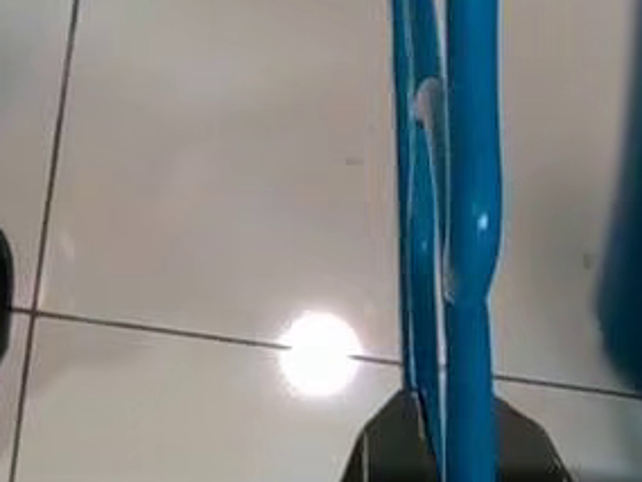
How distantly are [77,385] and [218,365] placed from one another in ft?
0.323

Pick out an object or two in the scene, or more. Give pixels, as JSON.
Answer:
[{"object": "thin blue hanger", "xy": [457, 109]}]

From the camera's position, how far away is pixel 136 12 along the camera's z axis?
0.612 meters

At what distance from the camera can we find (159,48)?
0.617 m

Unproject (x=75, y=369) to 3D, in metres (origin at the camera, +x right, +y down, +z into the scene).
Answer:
(-0.171, 0.091, 0.644)

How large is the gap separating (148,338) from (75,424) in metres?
0.081

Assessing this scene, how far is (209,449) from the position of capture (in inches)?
26.11

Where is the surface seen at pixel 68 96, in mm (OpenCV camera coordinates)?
(-165, -94, 616)

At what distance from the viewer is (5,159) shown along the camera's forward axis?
24.35 inches

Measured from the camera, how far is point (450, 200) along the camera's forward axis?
72 mm

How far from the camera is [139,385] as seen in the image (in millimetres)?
651

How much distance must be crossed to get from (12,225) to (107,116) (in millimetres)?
97

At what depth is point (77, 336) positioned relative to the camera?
2.104 feet

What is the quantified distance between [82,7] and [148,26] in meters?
0.042

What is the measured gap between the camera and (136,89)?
0.620m
